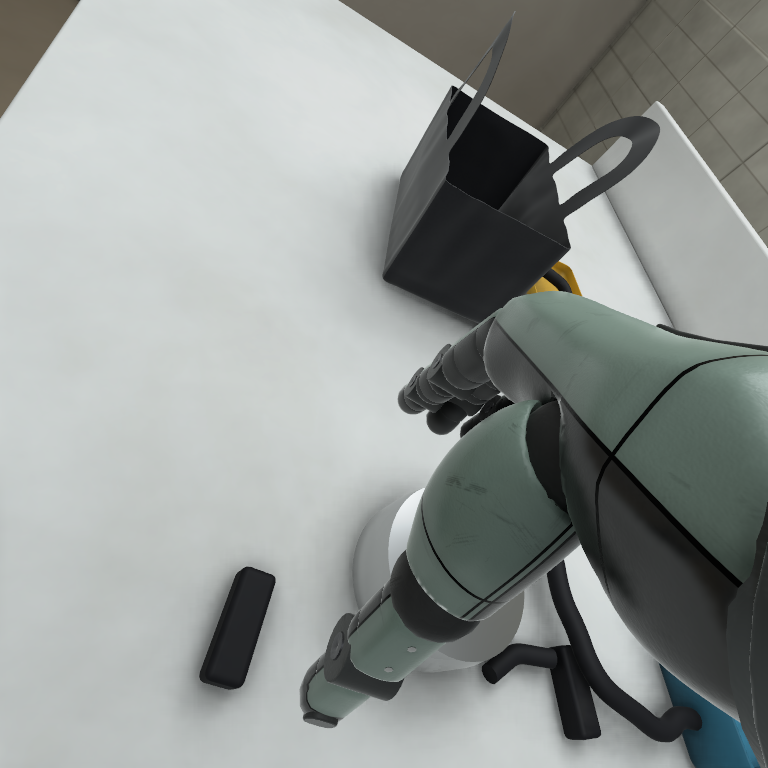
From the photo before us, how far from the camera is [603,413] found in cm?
7.3

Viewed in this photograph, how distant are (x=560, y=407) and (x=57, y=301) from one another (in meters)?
0.355

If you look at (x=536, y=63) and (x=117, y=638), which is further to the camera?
(x=536, y=63)

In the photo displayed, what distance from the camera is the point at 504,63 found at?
6.243ft

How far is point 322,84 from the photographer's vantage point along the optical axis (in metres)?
0.685

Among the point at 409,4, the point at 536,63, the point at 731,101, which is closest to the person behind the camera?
the point at 731,101

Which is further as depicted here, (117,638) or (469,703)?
(469,703)

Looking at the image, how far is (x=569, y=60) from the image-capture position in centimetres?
191.0

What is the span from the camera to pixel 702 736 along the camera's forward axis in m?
0.401

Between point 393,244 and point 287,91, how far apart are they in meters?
0.278

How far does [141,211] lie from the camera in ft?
1.325

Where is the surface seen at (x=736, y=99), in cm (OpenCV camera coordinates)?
(100.2, -80.9, 137.8)

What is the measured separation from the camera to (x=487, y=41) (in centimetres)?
183.4

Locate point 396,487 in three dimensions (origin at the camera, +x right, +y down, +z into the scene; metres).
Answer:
(0.010, 0.084, 0.395)

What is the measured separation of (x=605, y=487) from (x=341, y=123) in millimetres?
700

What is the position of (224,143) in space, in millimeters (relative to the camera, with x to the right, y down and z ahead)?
(-166, -251, 506)

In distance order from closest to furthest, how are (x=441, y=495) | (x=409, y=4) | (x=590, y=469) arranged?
(x=590, y=469)
(x=441, y=495)
(x=409, y=4)

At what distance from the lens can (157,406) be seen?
1.072 feet

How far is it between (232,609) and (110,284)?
9.65 inches

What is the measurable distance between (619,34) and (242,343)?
2190mm

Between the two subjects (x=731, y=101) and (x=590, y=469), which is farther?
(x=731, y=101)

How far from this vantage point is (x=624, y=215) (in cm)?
107.1

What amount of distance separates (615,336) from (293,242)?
43.7 cm
